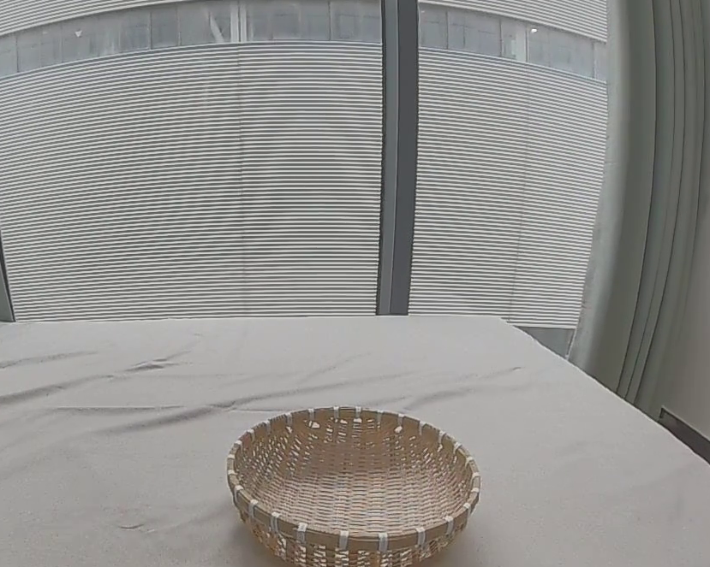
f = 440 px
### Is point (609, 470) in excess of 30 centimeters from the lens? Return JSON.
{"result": true}

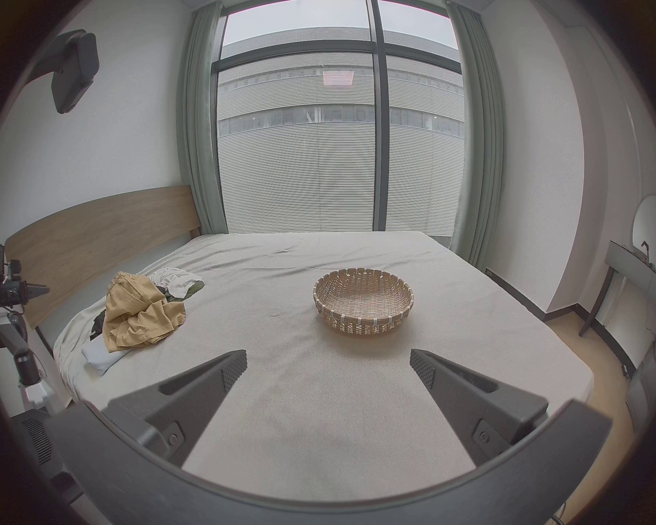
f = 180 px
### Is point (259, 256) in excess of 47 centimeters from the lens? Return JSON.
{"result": true}

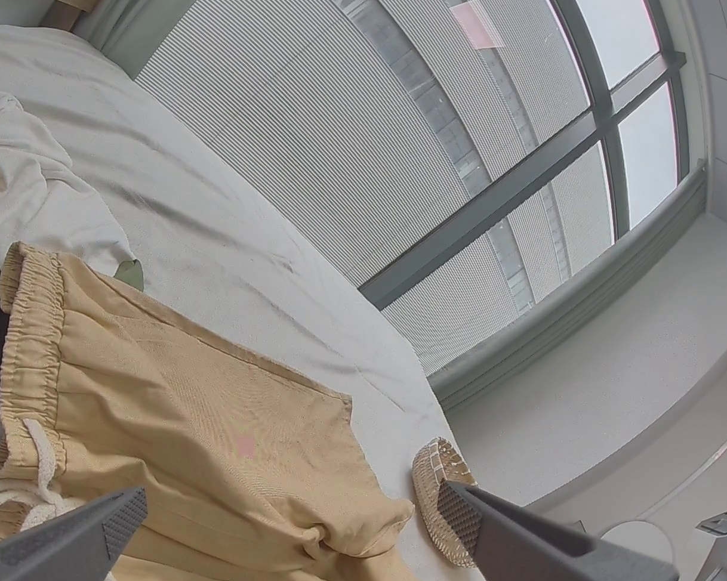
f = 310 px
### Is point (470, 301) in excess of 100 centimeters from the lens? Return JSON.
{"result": true}

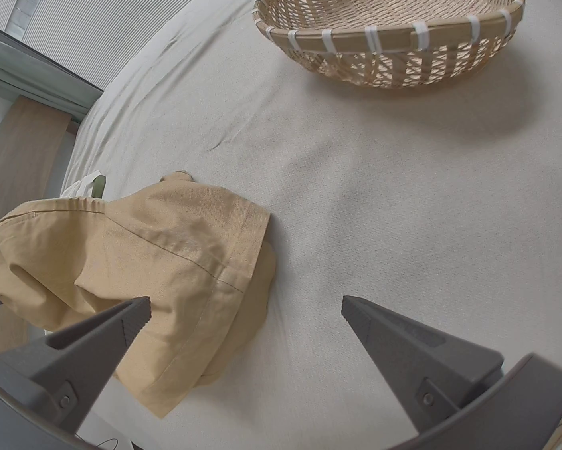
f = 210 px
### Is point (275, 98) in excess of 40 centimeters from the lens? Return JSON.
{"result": false}

